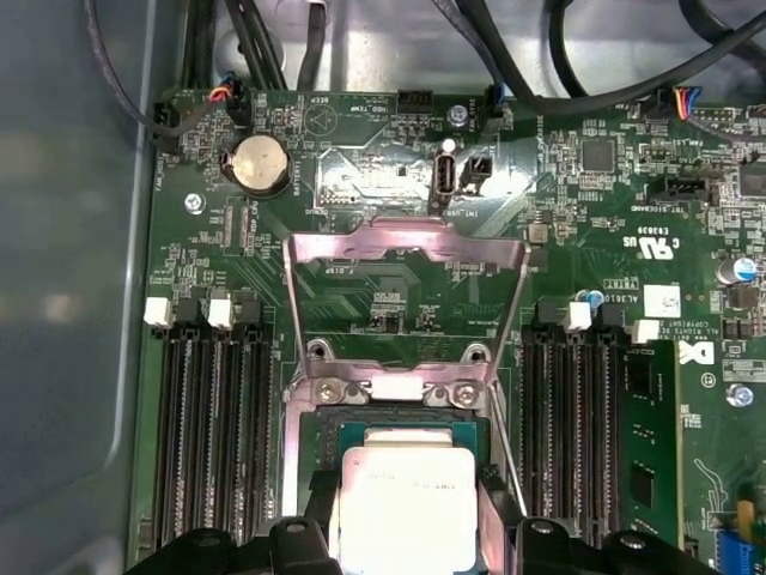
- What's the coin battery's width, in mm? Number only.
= 23
